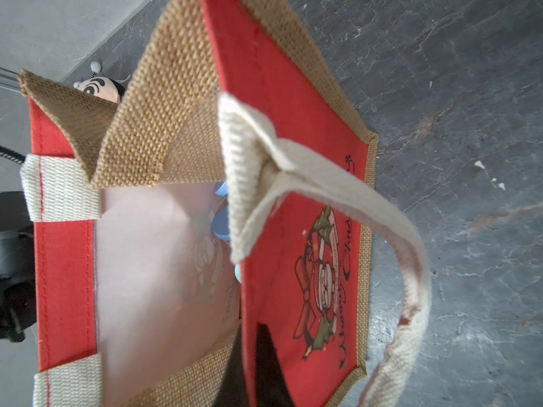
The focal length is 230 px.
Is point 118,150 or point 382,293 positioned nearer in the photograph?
point 118,150

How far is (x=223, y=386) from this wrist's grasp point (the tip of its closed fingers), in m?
0.028

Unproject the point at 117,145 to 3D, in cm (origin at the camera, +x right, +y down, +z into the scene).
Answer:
(-5.9, -2.1, 8.4)

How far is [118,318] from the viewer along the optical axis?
163 mm

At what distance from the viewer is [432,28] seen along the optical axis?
9.38 inches

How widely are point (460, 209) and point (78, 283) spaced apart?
0.329 meters

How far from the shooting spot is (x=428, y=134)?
0.243m

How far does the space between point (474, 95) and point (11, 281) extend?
426 millimetres

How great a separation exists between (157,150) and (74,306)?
0.421 ft

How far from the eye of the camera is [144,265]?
0.596 feet

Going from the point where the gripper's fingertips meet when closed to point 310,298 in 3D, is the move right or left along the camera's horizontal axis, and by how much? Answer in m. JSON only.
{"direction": "right", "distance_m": 0.030}

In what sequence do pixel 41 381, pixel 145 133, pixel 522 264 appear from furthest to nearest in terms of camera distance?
pixel 522 264 → pixel 41 381 → pixel 145 133

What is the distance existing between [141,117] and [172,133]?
13 millimetres

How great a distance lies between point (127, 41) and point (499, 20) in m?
0.582

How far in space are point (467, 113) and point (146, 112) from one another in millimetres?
280

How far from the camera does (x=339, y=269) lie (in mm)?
210

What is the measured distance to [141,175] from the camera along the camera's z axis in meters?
0.099

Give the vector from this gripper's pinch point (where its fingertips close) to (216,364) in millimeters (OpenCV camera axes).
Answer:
(-46, 88, 113)

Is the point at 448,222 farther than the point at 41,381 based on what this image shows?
Yes

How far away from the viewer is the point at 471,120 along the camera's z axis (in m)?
0.228

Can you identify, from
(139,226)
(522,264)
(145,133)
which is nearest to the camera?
(145,133)

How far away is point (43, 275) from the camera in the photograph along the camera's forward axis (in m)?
0.132

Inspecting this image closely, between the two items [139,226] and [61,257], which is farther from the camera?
[139,226]

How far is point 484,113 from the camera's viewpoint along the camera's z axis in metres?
0.224

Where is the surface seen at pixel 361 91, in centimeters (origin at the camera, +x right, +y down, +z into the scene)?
(10.3, -12.0, 26.8)

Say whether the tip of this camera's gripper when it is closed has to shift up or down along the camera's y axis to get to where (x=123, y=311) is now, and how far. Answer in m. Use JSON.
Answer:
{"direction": "down", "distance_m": 0.025}

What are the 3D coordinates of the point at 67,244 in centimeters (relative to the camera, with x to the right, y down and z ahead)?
(-13.4, 2.5, 14.2)
